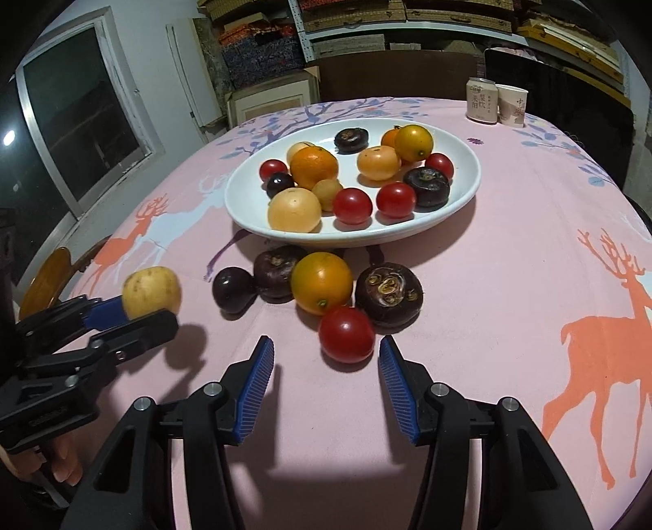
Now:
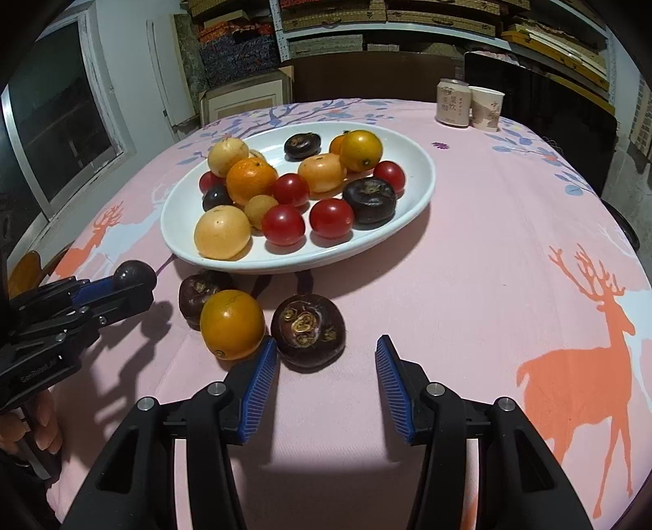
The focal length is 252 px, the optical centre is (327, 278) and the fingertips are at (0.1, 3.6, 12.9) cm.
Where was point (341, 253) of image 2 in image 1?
[409, 229]
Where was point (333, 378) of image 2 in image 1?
[413, 338]
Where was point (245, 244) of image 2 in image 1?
[318, 222]
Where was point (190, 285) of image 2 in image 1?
[266, 259]
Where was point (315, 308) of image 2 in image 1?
[397, 273]
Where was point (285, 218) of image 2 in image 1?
[355, 199]
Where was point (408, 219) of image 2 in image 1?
[463, 203]
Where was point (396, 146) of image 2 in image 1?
[441, 140]
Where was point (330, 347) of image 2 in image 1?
[413, 306]
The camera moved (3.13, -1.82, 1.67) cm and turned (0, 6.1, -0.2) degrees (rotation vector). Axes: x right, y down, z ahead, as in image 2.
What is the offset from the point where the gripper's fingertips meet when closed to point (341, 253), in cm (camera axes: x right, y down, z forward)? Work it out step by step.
Same point in image 1: (409, 229)
Lens distortion: too large to triangulate
Estimated depth: about 13.4 cm
Right of the camera = (x - centre x) * depth / focal length = (341 - 327) * 13.4 / 252 = 0.7 cm
Down from the camera = (y - centre y) * depth / focal length = (253 - 278) * 13.4 / 252 = -1.3 cm
From the fingertips = (right, down, depth) - fingertips = (0.7, -1.3, 13.4) - (0.1, 3.6, 12.9) = (0.6, -4.9, 0.5) cm
Between the fingers? no
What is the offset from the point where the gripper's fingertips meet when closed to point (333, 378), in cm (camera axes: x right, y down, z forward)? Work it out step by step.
Same point in image 1: (413, 338)
Lens distortion: too large to triangulate
Estimated depth: about 12.4 cm
Right of the camera: about 0.3 cm
Down from the camera: about 5.2 cm
From the fingertips = (right, down, depth) - fingertips = (0.3, 5.2, 12.4) - (0.1, 3.6, 12.9) = (0.2, 1.6, -0.5) cm
Between the fingers? maybe
